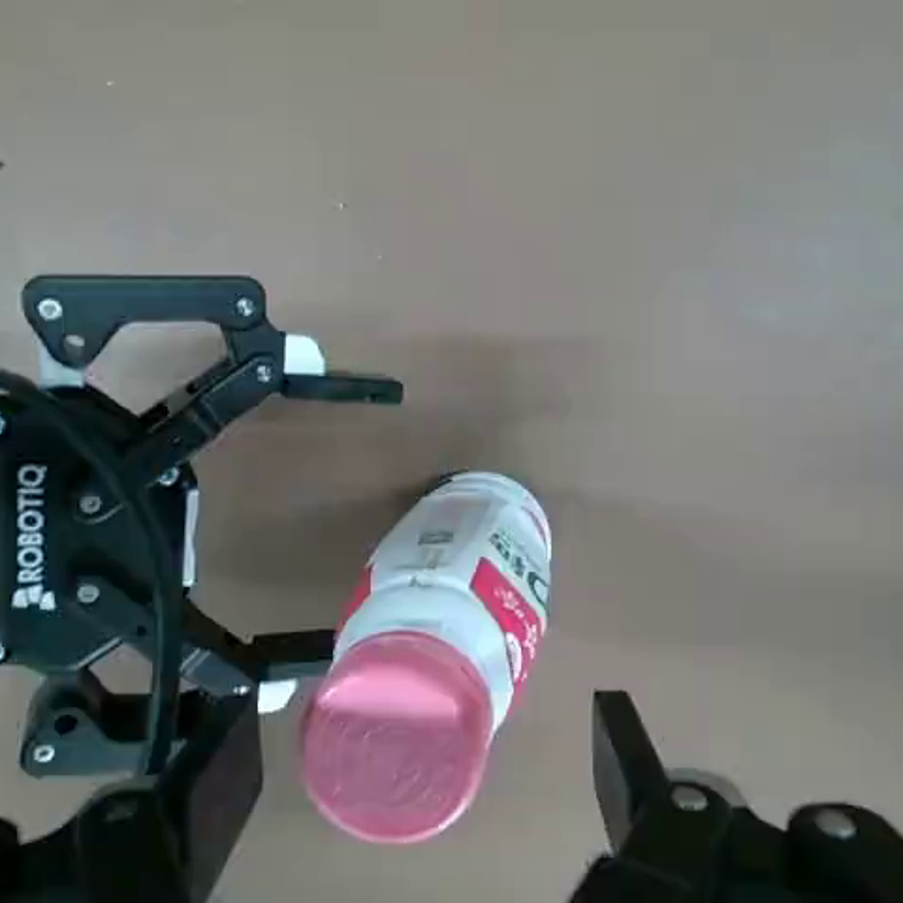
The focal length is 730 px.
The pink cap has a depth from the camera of 14.6 centimeters.
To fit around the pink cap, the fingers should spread 3.9 centimeters.
